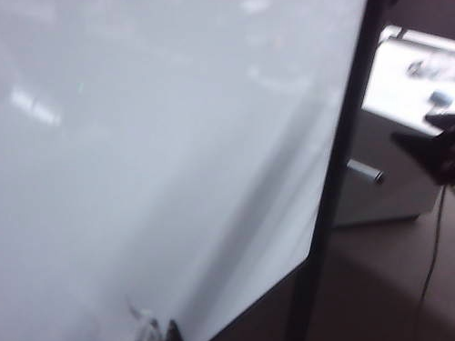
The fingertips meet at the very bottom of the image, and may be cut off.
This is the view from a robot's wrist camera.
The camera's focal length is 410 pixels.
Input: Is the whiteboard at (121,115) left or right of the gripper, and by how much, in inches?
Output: Left by 2.2 inches
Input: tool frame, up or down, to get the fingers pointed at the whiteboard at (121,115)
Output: Down
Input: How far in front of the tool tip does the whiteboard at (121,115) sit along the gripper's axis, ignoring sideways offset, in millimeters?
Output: Approx. 242 millimeters
